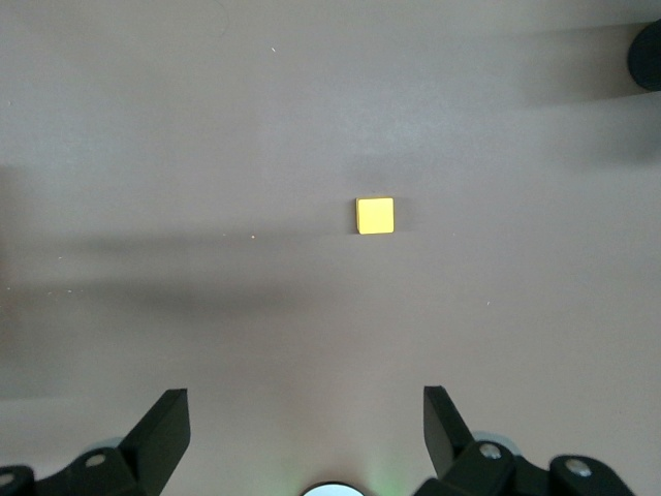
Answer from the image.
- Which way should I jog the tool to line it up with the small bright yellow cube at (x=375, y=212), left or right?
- Right
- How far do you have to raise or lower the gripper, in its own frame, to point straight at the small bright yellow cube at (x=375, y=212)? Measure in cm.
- Up: 6.5 centimetres
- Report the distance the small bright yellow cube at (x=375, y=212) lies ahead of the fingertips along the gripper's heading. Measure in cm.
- ~41.6 centimetres
